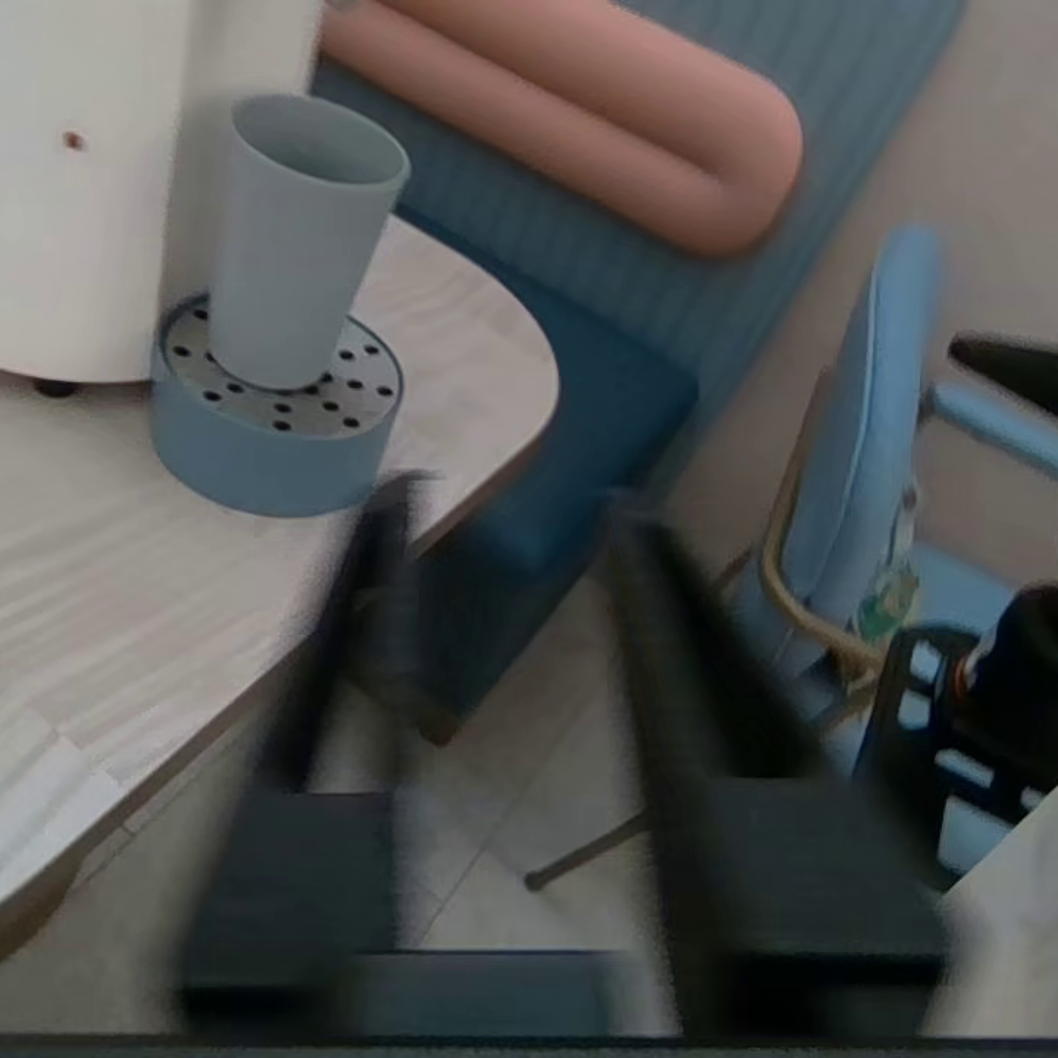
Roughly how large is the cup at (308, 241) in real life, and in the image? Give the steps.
Physical size: about 12.8 cm
Endpoints: (291, 388), (325, 102)
Size in pixels = sqrt((325 - 291)^2 + (388 - 102)^2) = 288 px
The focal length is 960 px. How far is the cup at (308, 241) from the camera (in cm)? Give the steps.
Distance from the camera = focal length * physical size / size in pixels = 960 * 12.8 / 288 = 42.7 cm
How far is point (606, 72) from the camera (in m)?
1.132
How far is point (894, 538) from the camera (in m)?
0.811
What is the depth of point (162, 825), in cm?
106.6
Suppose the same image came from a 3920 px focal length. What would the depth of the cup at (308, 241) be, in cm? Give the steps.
Distance from the camera = focal length * physical size / size in pixels = 3920 * 12.8 / 288 = 174.2 cm
